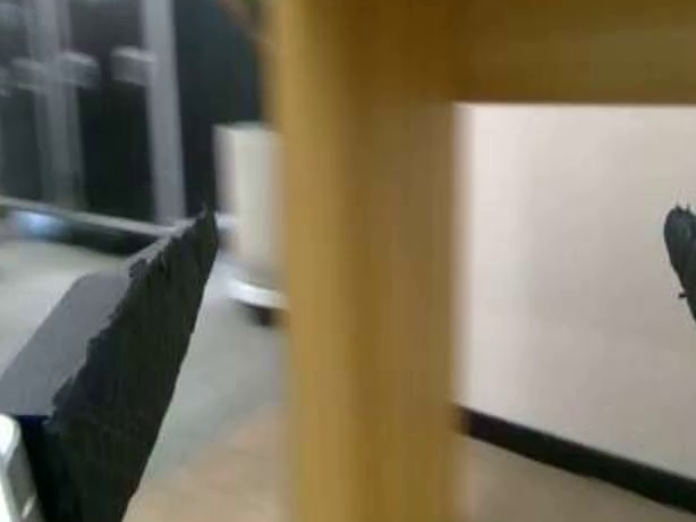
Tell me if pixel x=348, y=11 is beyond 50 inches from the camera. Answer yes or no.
no
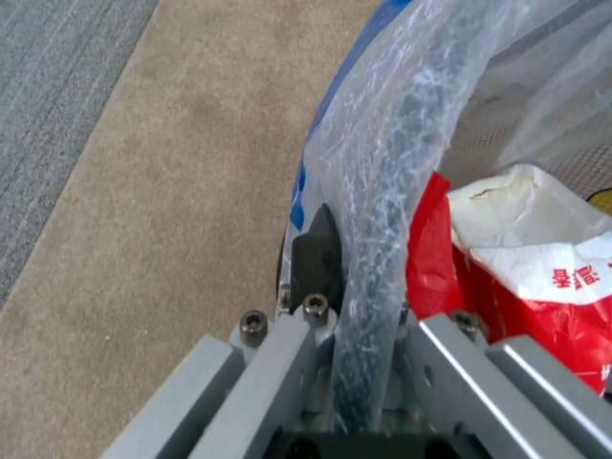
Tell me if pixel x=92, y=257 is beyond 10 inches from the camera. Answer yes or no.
yes
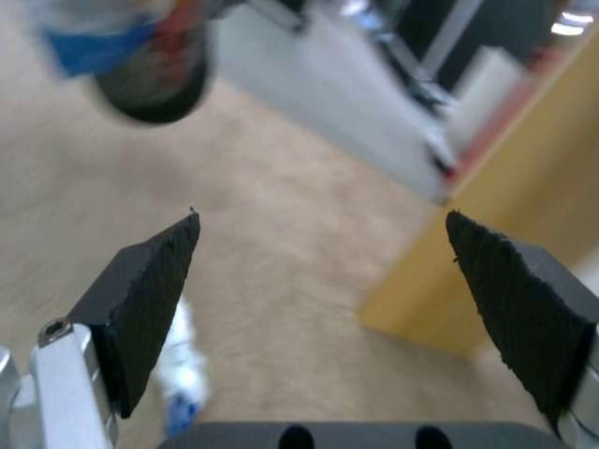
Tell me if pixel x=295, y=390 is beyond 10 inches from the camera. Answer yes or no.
yes
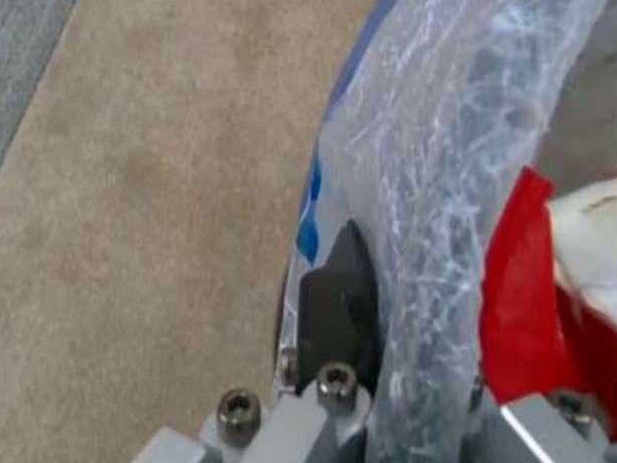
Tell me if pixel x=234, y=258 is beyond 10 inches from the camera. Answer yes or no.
yes
